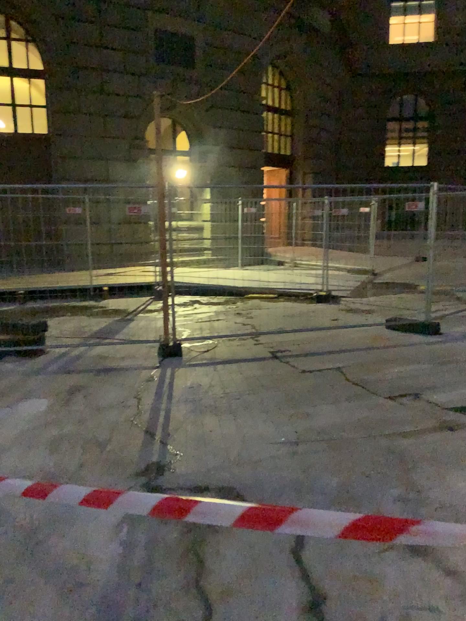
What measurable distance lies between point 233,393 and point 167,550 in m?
2.36

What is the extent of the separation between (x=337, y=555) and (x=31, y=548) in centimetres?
144

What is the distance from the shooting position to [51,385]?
4902 millimetres

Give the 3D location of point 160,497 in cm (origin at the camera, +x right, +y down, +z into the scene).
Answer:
(-15, 40, 107)

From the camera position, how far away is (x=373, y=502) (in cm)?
285

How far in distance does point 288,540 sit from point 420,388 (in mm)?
2726

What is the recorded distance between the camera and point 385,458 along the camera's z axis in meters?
3.34

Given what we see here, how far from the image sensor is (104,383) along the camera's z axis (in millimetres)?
4965

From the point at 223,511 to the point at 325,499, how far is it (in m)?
2.08

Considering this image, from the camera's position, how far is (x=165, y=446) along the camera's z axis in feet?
11.7

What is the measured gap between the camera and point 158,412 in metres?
4.22

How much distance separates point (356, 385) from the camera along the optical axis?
4945 millimetres

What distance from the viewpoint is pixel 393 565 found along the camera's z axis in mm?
2277

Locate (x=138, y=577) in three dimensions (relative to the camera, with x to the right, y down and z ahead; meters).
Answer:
(-0.40, 1.18, 2.23)

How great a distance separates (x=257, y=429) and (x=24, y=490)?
8.98 ft

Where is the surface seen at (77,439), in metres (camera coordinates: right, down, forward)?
(-1.11, 0.98, 3.72)

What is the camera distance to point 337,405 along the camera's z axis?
14.4 feet
